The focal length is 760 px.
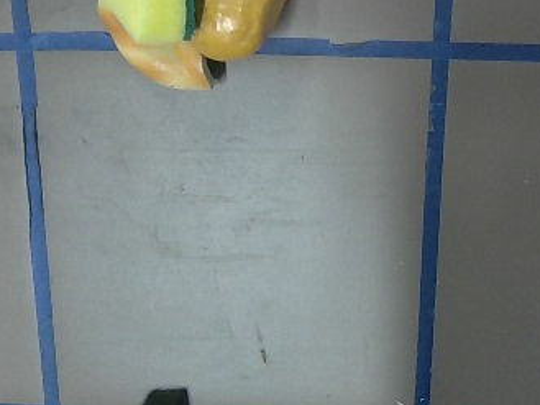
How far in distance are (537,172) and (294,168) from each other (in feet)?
0.469

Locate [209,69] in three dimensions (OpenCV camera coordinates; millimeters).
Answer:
(-33, -73, 424)

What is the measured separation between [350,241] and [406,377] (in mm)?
94

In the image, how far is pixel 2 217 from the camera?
0.476 metres

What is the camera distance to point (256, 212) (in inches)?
17.99

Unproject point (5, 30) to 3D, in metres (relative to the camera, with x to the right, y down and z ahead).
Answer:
(-0.149, -0.098, 0.453)

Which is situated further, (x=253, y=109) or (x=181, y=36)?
(x=253, y=109)

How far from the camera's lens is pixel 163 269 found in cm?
47.1

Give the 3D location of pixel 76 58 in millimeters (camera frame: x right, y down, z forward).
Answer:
(-110, -83, 452)

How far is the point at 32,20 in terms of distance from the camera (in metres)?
0.450

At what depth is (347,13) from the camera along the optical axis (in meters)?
0.426

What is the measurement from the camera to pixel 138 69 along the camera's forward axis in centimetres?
44.8

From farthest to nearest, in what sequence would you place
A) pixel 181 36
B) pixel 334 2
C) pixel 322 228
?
pixel 322 228, pixel 334 2, pixel 181 36

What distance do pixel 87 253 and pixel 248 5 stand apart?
0.188m

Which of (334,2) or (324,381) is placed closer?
(334,2)

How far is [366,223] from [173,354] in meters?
0.146

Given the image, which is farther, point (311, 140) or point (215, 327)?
point (215, 327)

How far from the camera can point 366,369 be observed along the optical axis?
0.466m

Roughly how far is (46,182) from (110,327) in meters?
0.096

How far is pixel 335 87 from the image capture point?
1.432 feet

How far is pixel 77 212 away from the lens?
47.0 centimetres

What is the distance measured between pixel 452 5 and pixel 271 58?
4.19 inches

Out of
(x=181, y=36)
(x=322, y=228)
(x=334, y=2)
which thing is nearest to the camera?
(x=181, y=36)
